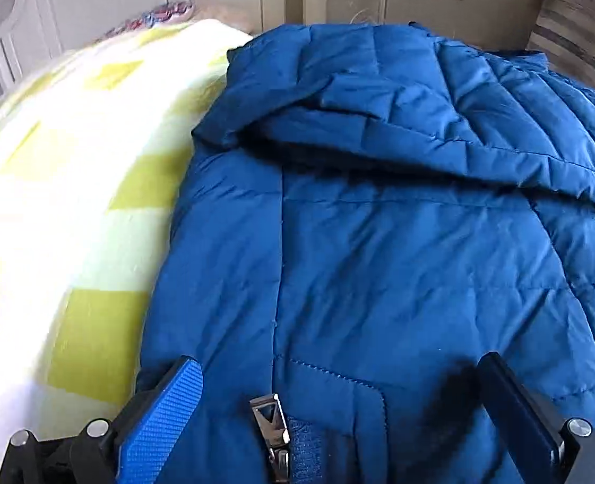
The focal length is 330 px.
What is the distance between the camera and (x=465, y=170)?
0.473ft

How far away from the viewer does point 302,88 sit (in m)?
0.162

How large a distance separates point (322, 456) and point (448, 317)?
0.070 m

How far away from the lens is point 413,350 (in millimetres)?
109

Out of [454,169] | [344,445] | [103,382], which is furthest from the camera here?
[454,169]

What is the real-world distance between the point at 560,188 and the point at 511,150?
0.121 feet

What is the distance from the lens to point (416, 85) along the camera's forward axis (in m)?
0.162

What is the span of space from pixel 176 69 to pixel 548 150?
1.079ft

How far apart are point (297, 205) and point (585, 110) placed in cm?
22.8

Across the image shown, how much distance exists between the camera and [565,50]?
52.4 cm

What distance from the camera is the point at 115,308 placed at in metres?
0.143

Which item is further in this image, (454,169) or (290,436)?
(454,169)

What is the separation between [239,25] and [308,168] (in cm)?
87.3

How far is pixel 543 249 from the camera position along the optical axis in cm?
12.9

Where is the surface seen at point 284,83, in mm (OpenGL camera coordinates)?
(-10, 89, -170)

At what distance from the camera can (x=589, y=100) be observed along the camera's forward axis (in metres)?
0.172

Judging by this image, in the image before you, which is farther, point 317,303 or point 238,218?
point 238,218

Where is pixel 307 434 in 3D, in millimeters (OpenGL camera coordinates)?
(2, -64, -96)

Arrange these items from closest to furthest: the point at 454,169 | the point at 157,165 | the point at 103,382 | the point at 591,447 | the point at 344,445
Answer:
1. the point at 591,447
2. the point at 344,445
3. the point at 103,382
4. the point at 454,169
5. the point at 157,165

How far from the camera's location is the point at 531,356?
0.325 feet

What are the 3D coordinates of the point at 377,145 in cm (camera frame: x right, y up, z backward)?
(3.8, 4.7, -15.0)

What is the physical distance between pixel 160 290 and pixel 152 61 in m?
0.253

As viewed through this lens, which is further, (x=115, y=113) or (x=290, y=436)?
(x=115, y=113)
